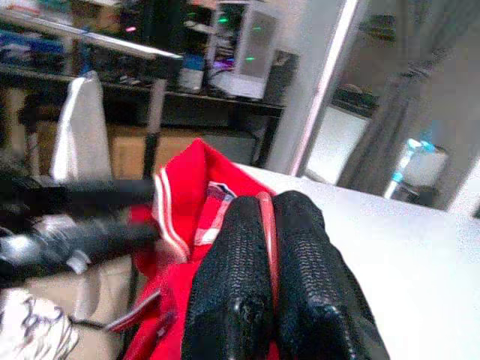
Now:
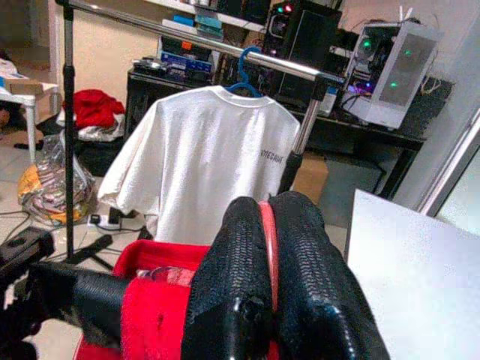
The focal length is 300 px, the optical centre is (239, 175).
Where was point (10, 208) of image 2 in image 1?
out of view
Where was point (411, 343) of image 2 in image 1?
hidden
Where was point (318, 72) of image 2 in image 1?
[157, 51]
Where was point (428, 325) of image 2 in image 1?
hidden
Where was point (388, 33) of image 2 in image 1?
[240, 10]
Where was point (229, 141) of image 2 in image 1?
[81, 128]
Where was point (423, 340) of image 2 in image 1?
hidden
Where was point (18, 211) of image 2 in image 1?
out of view
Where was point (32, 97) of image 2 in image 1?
out of view
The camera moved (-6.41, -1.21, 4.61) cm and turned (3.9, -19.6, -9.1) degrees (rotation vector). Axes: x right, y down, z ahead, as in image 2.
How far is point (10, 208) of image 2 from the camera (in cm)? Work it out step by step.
In image 1: out of view, so can't triangulate
Estimated depth ≈ 132.8 cm
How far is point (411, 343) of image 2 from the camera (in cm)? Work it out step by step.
In image 1: hidden, so can't triangulate
Estimated depth ≈ 28.6 cm
